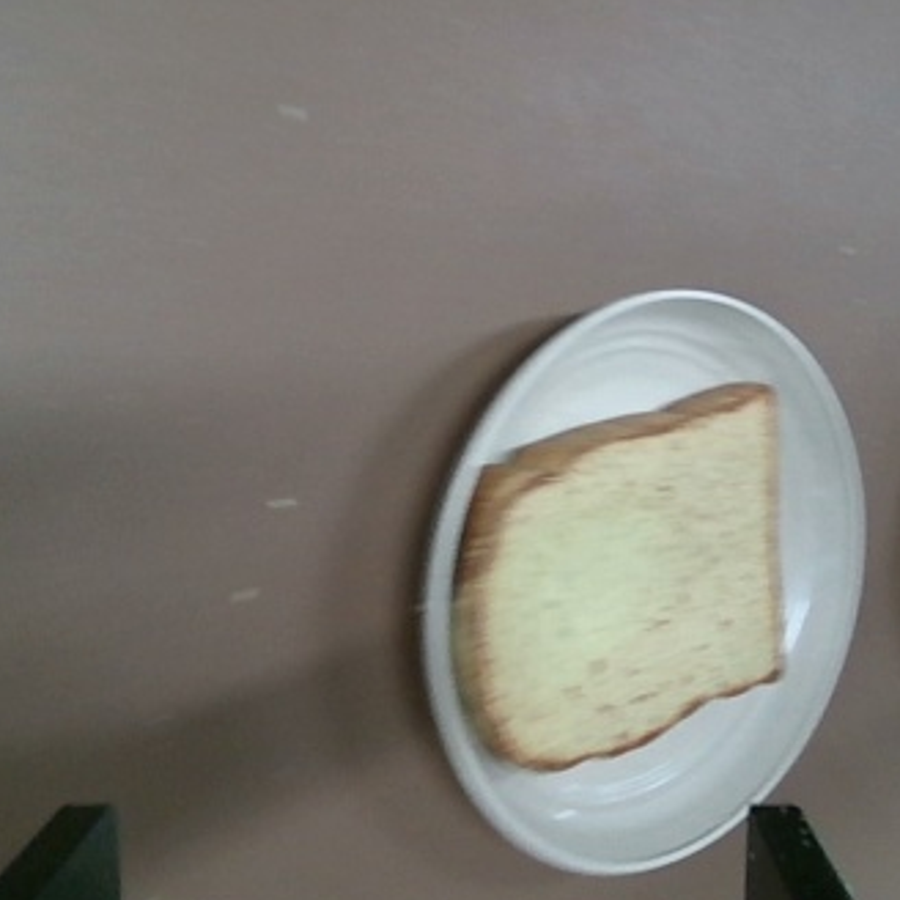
Are you pointing at the slice closely enough that the miss is under 30 mm? Reply YES or NO.
NO.
How long is a straight line from the fingertips to the plate at <637, 810> in mm? Leave out the unit.
237
How far is it, along the gripper's heading, from the fingertips to the slice in mm? Leave out the unit.
191
